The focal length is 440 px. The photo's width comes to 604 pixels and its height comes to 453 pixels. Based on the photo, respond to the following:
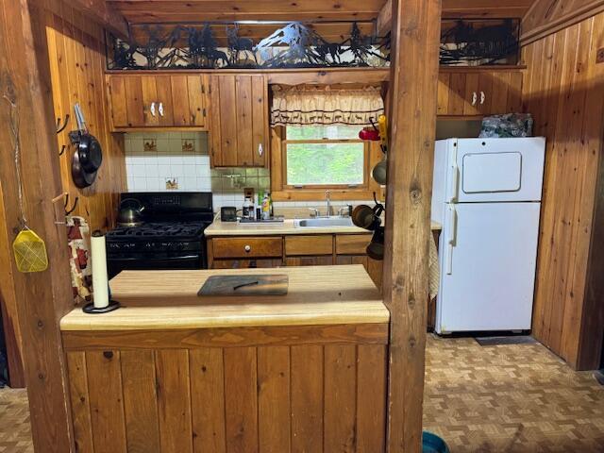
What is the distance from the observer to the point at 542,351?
3.16 meters

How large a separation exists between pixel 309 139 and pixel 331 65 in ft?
2.13

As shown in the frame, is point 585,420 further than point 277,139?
No

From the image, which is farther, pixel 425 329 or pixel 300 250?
pixel 300 250

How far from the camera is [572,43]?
2.85 metres

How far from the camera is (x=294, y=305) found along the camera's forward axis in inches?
60.8

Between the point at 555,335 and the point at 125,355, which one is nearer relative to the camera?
the point at 125,355

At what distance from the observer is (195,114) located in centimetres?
338

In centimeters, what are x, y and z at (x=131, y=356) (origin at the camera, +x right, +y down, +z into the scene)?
(-56, 43, 145)

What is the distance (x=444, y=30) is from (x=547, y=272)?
6.68 ft

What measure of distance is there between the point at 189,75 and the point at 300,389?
2625 millimetres

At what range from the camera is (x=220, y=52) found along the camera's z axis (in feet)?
11.4

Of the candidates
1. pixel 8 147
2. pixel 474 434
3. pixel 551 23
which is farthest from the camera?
pixel 551 23

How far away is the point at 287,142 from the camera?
12.5 feet

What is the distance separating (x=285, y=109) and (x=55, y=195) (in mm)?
2452

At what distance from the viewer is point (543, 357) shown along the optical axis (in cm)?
308

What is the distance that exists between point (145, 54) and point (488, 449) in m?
3.51

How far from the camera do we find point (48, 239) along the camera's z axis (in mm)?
1348

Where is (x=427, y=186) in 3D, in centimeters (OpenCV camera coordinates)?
(39, -12, 136)

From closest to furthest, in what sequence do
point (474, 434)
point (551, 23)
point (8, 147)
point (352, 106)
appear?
point (8, 147)
point (474, 434)
point (551, 23)
point (352, 106)

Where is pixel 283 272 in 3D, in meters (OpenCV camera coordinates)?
(-0.08, 0.21, 2.02)

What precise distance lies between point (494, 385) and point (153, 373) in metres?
2.16

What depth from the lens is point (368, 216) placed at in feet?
5.51
